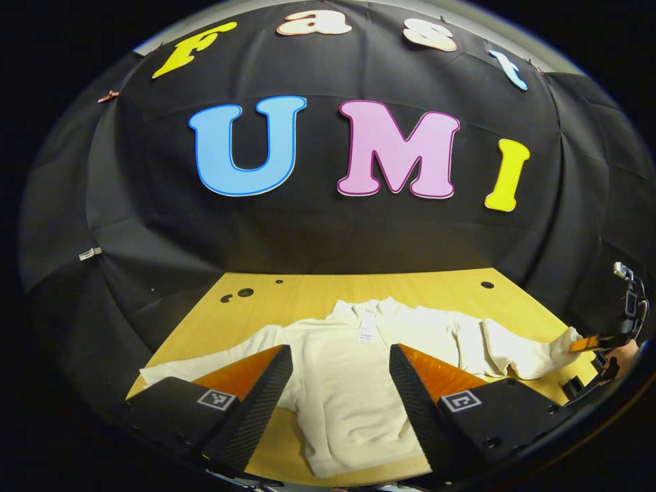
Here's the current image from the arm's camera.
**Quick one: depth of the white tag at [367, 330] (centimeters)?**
Looks like 47.3 centimeters.

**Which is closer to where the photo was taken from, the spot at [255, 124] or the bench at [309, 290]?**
The spot at [255, 124] is closest.

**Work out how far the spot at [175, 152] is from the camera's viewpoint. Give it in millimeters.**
Maybe 482 millimeters.

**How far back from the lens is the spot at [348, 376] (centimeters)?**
Looks like 32.5 centimeters.

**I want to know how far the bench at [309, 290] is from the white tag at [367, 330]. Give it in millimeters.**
Around 266 millimeters.

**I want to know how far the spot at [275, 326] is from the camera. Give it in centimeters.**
Looks like 46.5 centimeters.

